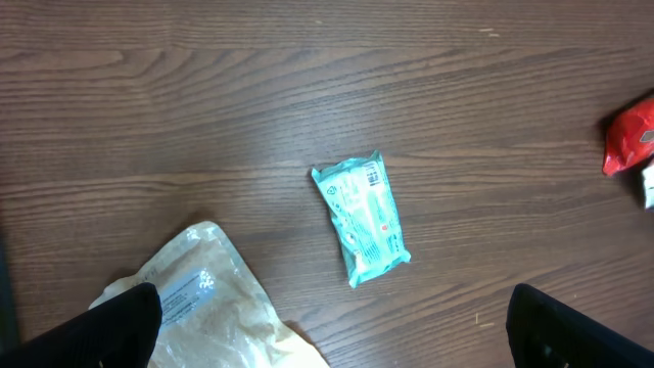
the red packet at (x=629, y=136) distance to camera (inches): 15.9
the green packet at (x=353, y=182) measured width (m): 0.070
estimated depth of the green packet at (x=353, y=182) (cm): 34.5
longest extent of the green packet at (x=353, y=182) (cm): 12.6
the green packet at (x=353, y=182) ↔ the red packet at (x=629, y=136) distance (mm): 355
